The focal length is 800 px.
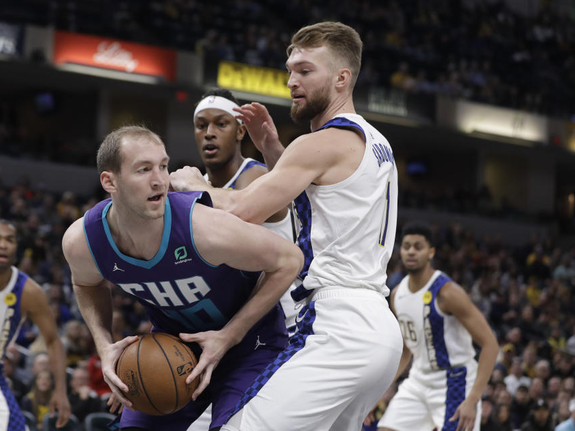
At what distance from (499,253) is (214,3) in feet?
32.6

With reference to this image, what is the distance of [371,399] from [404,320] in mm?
3216

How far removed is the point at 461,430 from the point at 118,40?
14800 mm

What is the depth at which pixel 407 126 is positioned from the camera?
905 inches

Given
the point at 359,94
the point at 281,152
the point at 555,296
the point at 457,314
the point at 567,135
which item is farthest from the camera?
the point at 567,135

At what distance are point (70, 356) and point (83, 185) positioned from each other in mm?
8915

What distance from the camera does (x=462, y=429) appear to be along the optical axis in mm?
5556

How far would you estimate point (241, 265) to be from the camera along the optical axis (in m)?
3.28

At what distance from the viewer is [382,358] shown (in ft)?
10.2

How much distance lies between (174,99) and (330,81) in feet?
58.1

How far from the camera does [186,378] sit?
3224 millimetres

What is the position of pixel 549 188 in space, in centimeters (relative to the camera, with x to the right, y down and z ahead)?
(909, -93, 2764)

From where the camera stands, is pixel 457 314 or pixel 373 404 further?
pixel 457 314

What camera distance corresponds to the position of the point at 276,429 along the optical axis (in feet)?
9.85

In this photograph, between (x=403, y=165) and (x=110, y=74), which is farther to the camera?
(x=403, y=165)

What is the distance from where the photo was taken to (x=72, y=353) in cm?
939

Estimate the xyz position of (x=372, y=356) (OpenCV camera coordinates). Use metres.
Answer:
(0.33, 0.54, 3.07)

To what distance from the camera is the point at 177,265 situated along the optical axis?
129 inches

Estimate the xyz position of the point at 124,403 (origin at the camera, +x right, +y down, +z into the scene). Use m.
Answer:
(-0.68, 0.78, 3.29)

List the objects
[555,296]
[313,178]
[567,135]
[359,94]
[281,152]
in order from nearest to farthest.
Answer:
[313,178], [281,152], [555,296], [359,94], [567,135]

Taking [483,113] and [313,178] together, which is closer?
[313,178]

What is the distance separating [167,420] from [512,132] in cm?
2276

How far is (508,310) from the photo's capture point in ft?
53.7
